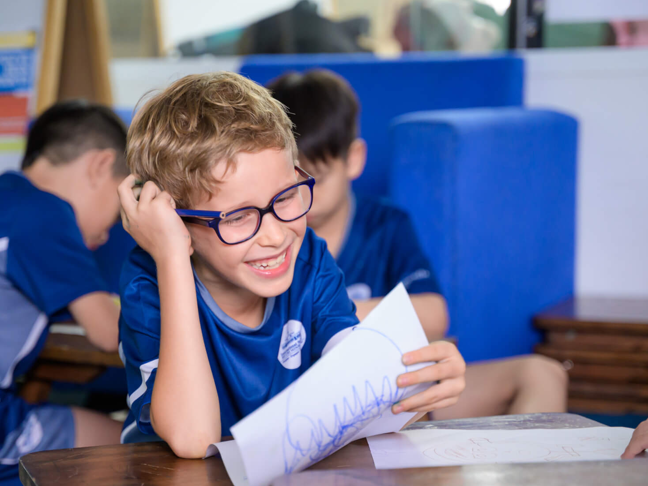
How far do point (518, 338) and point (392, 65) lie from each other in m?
0.90

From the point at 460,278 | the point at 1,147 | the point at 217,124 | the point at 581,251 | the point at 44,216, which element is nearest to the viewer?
the point at 217,124

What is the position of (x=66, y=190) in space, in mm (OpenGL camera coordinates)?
(-513, 104, -1518)

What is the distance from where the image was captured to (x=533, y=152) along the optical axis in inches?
82.2

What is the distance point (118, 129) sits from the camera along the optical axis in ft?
5.21

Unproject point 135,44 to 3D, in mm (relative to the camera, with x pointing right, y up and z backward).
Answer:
(-771, 812, -3109)

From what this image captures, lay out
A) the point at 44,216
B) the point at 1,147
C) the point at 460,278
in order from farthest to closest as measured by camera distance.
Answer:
1. the point at 1,147
2. the point at 460,278
3. the point at 44,216

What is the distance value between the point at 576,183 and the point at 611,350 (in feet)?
1.96

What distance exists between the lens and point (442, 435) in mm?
669

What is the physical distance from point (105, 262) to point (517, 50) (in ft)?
5.16

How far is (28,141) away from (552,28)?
1814mm

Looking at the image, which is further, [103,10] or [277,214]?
[103,10]

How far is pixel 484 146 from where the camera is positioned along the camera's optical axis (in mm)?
1793

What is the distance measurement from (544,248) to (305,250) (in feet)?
4.86

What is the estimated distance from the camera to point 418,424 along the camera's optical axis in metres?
0.71

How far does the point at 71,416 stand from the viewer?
1.45 meters

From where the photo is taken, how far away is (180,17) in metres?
3.37

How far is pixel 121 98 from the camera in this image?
116 inches

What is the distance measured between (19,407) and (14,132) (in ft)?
3.30

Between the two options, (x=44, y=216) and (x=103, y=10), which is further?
(x=103, y=10)

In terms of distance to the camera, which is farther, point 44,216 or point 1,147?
point 1,147

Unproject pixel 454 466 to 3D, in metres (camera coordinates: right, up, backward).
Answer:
(0.09, -0.15, -0.51)

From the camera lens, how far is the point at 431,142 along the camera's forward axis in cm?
171
